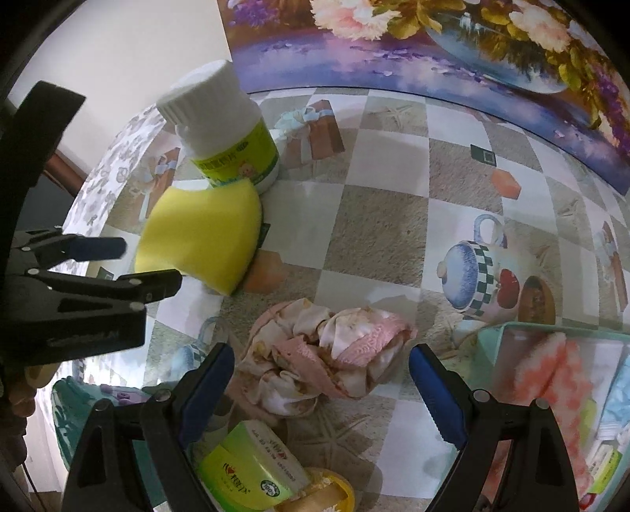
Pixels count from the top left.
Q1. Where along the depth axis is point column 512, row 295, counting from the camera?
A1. 12.4 centimeters

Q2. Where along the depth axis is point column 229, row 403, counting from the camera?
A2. 13.6 centimeters

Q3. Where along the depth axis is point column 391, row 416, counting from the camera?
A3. 11.9 centimeters

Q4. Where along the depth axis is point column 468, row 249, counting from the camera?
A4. 13.9 centimeters

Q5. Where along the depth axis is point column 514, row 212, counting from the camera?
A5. 13.8 centimeters

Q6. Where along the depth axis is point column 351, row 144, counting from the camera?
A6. 18.2 centimeters

